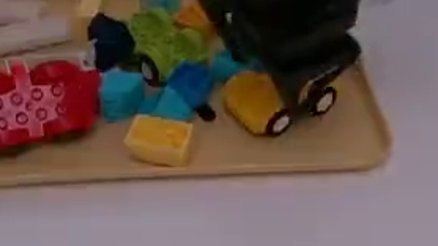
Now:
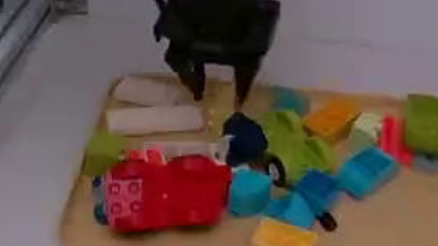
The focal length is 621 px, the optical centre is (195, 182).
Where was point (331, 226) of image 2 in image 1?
[209, 116]
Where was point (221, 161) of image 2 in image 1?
[90, 67]
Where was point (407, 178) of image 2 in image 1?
hidden
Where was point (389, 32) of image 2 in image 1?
out of view
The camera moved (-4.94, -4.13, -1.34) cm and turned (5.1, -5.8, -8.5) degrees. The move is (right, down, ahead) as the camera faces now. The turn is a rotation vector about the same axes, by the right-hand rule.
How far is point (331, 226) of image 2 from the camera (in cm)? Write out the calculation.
In image 1: (209, 116)
Lens distortion: small
With the camera's turn undone = (209, 116) rotated by (-5.1, 5.8, 8.5) degrees = (277, 179)
Disparity in x = 277 - 331 = -54 px
Pixels from centre = 277 - 195 = 82 px
Depth = (focal length * move right - pixels from centre * move ahead) / disparity = (621 * (-4.94) - 82 * (-1.34)) / (-54) = (-3067.74 - (-109.88)) / (-54) = -2957.86 / (-54) = 54.8 cm
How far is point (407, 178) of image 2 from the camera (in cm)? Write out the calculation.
In image 1: hidden, so can't triangulate
Depth: about 59.5 cm
